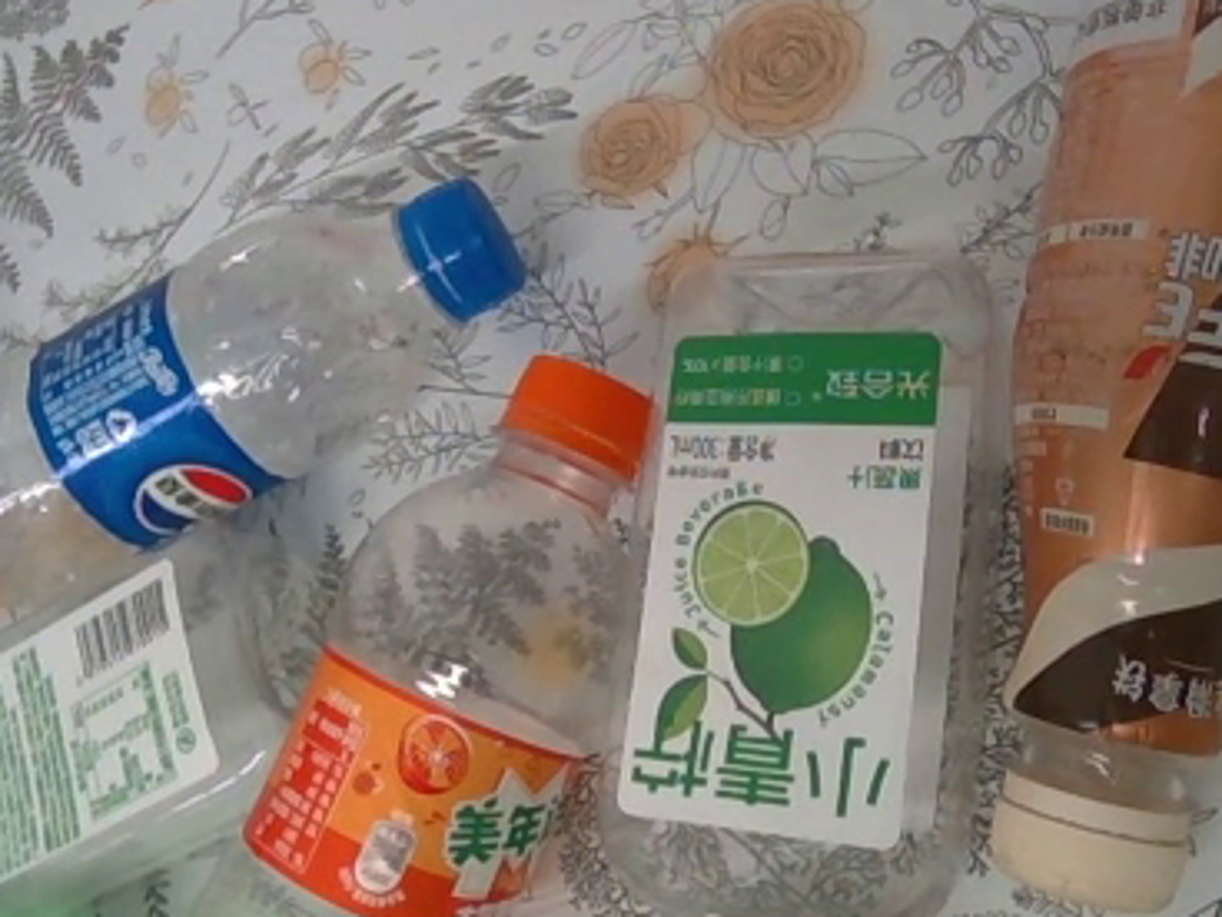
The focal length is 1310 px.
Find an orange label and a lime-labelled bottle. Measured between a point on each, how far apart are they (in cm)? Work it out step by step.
Orange label: pixel (403, 812), depth ≈ 24.1 cm
Lime-labelled bottle: pixel (788, 795), depth ≈ 22.8 cm
Offset in the image plane ≈ 7.0 cm
Depth offset = 24.1 − 22.8 = 1.3 cm
Distance = √(offset in the image plane² + depth offset²) = √(7.0² + 1.3²) = 7.1 cm
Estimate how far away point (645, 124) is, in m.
0.322
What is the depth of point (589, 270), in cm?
31.9
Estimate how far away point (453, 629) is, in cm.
24.7
